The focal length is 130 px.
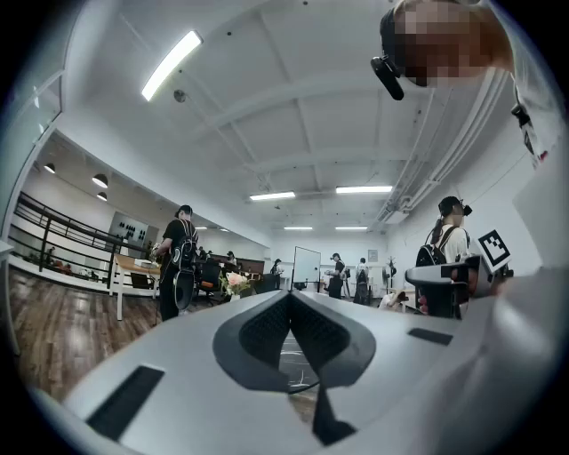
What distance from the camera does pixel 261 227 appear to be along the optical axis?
238.56 inches

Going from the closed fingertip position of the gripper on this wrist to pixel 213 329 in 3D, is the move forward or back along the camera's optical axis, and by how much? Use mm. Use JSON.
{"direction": "back", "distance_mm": 59}

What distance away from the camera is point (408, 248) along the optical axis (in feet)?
11.181

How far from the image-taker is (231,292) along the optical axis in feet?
2.398

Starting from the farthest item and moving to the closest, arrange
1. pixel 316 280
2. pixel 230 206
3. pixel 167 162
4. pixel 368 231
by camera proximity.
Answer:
1. pixel 368 231
2. pixel 230 206
3. pixel 316 280
4. pixel 167 162

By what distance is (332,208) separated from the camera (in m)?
4.809

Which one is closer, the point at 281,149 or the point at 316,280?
the point at 281,149

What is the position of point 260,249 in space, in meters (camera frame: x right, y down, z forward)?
(-1.229, 1.123, 6.323)

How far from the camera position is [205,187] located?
334.6 cm

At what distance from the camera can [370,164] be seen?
2823mm

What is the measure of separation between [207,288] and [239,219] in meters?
2.661

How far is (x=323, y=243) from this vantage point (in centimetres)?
578.9

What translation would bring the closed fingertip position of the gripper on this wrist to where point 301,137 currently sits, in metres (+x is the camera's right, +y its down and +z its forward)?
(0.327, -1.998, 2.499)

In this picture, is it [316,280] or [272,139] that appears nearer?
[272,139]

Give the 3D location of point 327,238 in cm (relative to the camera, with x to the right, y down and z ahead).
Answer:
(183.1, 56.3, 580.3)

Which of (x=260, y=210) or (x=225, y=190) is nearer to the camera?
(x=225, y=190)

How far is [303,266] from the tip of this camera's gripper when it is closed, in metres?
3.503

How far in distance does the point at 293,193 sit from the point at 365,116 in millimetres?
2218

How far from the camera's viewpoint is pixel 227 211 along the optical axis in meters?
4.172

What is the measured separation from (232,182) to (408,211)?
18.184 feet

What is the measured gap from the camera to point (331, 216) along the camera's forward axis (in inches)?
212.47

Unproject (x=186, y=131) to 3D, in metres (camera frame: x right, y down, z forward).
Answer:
(-2.347, -2.210, 2.317)

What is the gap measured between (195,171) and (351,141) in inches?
151.77

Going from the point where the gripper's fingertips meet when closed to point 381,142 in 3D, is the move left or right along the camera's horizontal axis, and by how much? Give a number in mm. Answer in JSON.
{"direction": "right", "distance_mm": 2067}

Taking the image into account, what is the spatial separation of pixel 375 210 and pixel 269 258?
487.6cm

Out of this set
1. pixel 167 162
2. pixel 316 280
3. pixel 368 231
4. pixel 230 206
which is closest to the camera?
pixel 167 162

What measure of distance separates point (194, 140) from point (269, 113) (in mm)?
2001
